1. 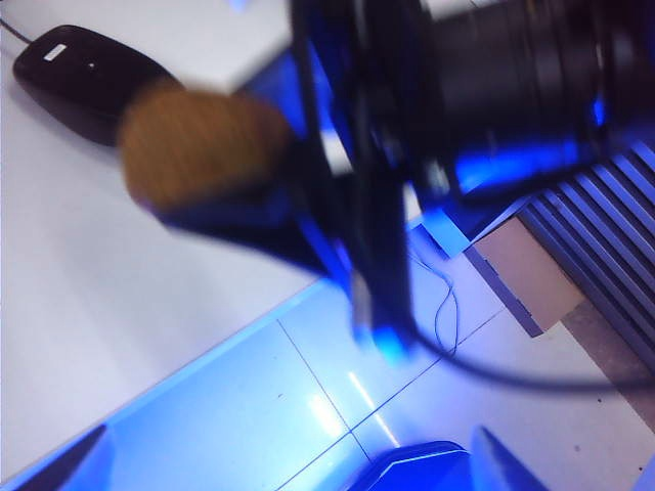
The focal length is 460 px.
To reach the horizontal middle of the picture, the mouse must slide right.
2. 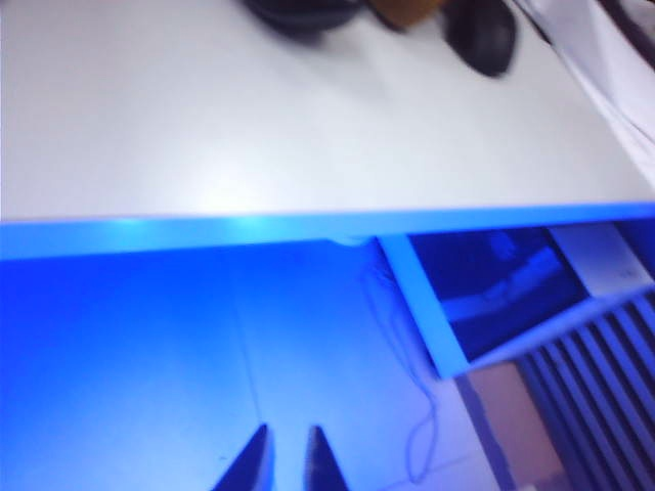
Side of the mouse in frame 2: right.
